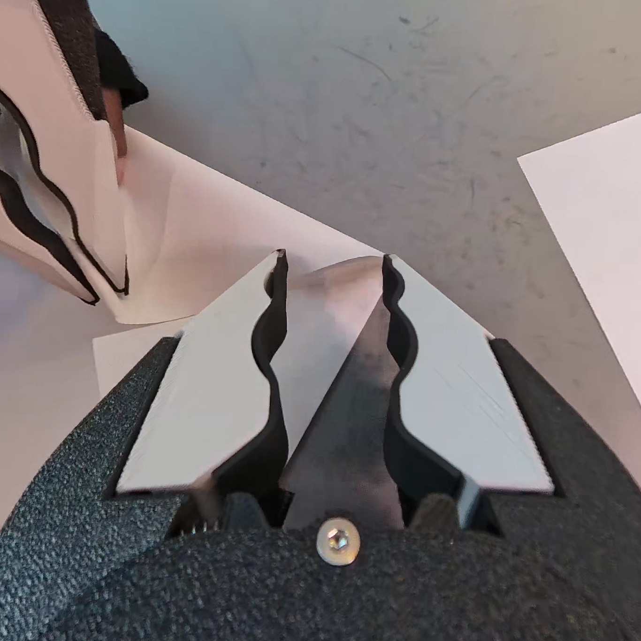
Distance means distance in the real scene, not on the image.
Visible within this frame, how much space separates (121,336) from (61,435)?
0.159 feet

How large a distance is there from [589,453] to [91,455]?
89mm

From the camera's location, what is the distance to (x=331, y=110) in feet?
0.57

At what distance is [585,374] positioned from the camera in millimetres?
140

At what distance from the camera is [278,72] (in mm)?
182

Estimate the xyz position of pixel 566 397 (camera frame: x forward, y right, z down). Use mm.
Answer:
(140, 94, 29)

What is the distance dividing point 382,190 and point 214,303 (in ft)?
0.31

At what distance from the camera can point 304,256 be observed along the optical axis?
16.6cm

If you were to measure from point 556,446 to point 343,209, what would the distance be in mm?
126

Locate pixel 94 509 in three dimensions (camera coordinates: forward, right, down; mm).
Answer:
(63, -35, 29)

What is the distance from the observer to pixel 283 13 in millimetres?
187

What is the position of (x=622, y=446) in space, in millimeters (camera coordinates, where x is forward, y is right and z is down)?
(135, 110, 45)

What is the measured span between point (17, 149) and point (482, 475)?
0.839 feet

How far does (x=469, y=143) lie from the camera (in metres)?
0.16

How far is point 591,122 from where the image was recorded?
15.3cm

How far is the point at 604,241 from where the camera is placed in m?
0.14

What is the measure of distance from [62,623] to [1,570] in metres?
0.02

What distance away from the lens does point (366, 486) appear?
148 millimetres
